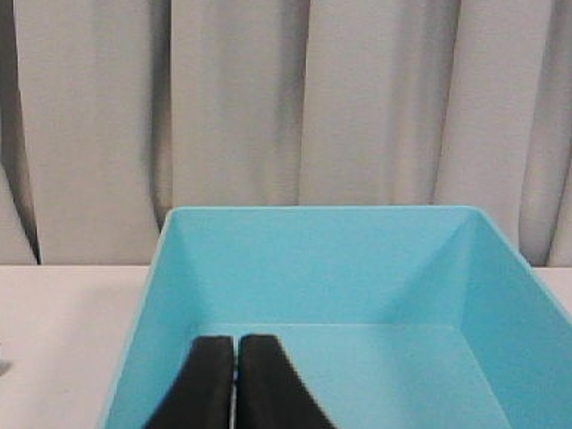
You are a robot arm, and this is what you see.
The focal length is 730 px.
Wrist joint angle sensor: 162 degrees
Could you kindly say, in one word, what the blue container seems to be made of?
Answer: Plastic
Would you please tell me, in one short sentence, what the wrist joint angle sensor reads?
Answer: The wrist joint angle sensor reads 162 degrees.
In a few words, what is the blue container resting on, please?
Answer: A pale, flat surface.
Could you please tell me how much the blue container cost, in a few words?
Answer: Sorry, I can't tell.
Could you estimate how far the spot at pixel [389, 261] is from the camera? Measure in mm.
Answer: 569 mm
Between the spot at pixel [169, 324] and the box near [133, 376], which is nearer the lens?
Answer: the box near [133, 376]
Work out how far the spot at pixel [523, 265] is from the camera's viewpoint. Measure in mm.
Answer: 467 mm
